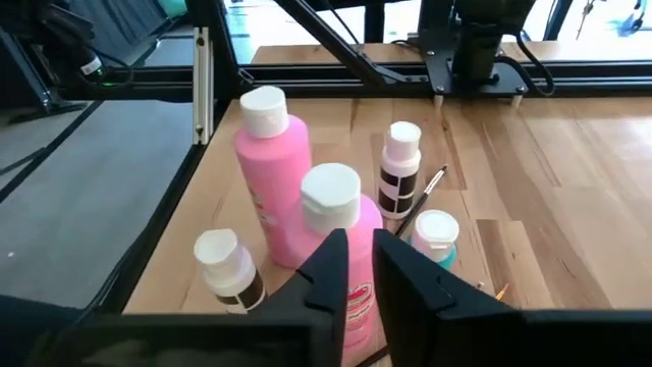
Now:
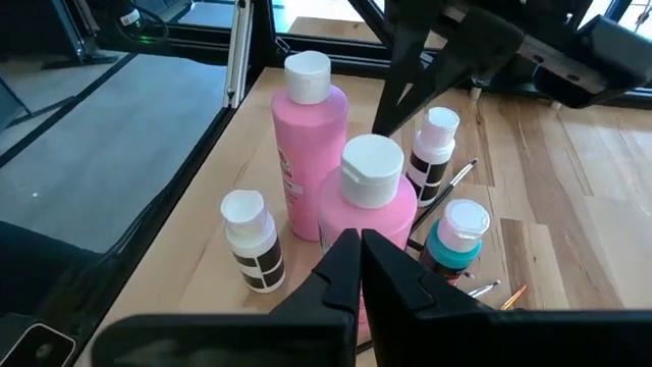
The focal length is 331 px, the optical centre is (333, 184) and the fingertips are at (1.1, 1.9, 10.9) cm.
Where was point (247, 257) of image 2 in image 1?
[227, 296]
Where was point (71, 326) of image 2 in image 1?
out of view
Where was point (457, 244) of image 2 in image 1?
[432, 254]
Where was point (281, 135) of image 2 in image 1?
[246, 170]
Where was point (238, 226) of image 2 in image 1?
[214, 267]
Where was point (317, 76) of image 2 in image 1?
[273, 111]
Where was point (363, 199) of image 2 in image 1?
[327, 228]
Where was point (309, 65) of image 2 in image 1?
[264, 101]
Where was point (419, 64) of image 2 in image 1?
[380, 80]
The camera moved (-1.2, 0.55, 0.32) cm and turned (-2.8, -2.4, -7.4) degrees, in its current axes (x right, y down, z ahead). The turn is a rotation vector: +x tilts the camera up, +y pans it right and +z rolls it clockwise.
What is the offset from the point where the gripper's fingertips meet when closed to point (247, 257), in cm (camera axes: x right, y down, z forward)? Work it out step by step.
Match in image 1: (227, 296)
Lens distortion: small
Without the rotation = (227, 296) rotated by (2.8, 2.4, 7.4) degrees = (231, 264)
Shift in x = 231 - 247 = -16 px
Pixels from centre = 231 - 333 = -102 px
Depth = (focal length · move right - pixels from centre · move ahead) / shift = (331 · (-1.2) - (-102) · 0.32) / (-16) = (-397.2 - (-32.64)) / (-16) = -364.56 / (-16) = 22.8 cm
Right of the camera = (x - centre x) · depth / focal length = (247 - 333) · 22.8 / 331 = -5.9 cm
Down from the camera = (y - centre y) · depth / focal length = (257 - 184) · 22.8 / 331 = 5.0 cm
From the fingertips = (right, down, depth) - fingertips = (-5.9, 5.0, 22.8) - (1.1, 1.9, 10.9) = (-7.0, 3.1, 11.9) cm
Is that point where the fingertips would close? no
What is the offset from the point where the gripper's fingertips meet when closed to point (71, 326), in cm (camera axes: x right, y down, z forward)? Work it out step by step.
Match in image 1: out of view, so can't triangulate
Depth by eye ≈ 23.8 cm
Right of the camera ≈ -19.1 cm
Down from the camera ≈ 10.4 cm
From the fingertips = (right, down, depth) - fingertips = (-19.1, 10.4, 23.8) - (1.1, 1.9, 10.9) = (-20.2, 8.5, 12.9) cm
Is that point where the fingertips would close? no
